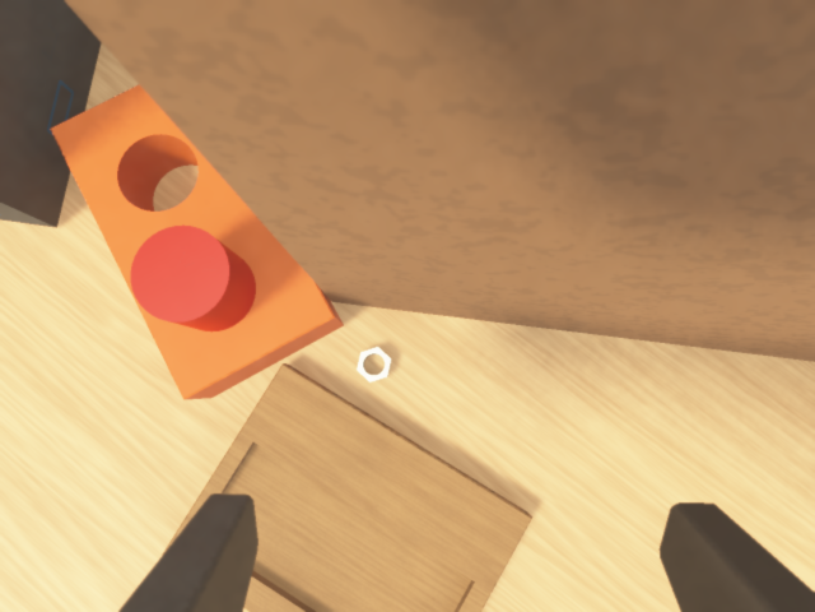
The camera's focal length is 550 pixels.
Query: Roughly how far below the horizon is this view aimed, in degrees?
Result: 82 degrees
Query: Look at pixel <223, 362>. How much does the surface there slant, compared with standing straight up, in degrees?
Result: 90 degrees
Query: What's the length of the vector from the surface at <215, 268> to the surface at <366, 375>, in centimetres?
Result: 6 cm
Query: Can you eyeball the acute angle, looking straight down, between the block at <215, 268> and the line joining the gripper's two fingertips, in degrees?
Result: 60 degrees
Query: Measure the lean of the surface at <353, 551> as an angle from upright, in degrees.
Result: 90 degrees
